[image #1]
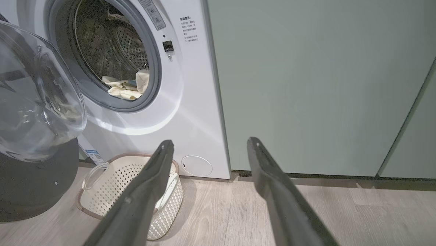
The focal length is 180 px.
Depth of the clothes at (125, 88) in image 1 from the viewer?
23.5 inches
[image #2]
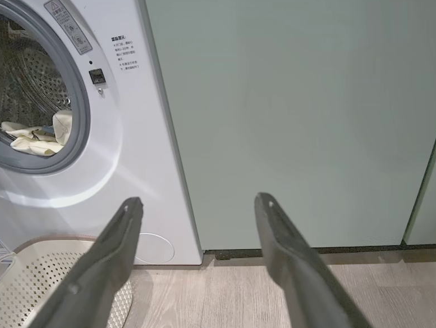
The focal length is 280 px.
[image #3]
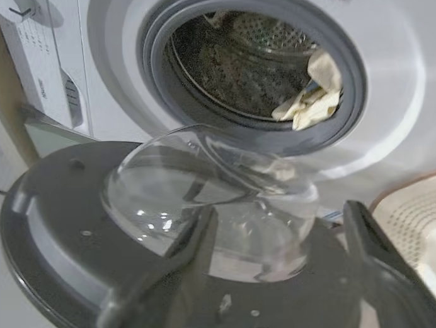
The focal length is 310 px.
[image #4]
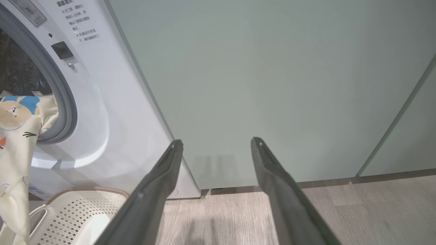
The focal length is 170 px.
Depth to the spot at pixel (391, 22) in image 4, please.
7.4 inches
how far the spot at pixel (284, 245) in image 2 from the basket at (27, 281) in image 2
29.4 inches
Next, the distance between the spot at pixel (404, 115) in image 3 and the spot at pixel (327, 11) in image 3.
7.9 inches
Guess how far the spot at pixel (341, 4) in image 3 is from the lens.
12.3 inches
